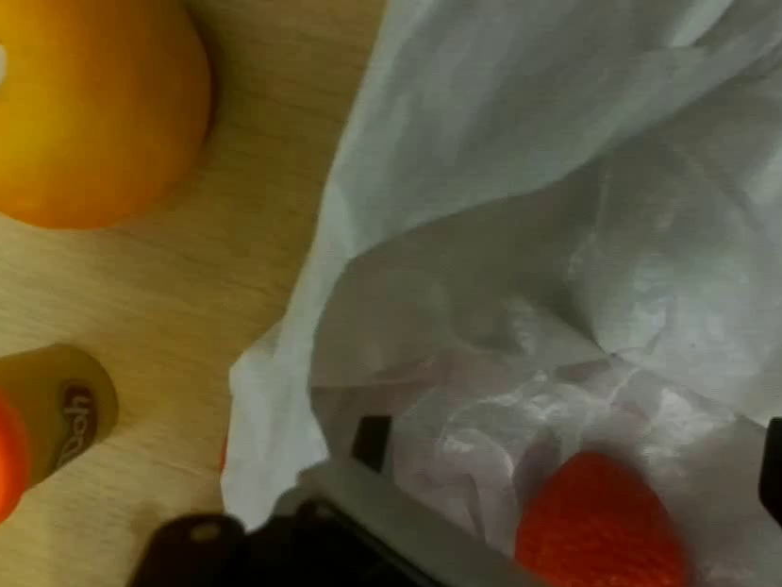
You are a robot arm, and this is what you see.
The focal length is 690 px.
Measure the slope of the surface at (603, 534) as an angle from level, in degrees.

46

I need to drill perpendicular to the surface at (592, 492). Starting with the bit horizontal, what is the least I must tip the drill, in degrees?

21

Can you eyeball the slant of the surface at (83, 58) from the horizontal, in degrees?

40

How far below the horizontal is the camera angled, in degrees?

71

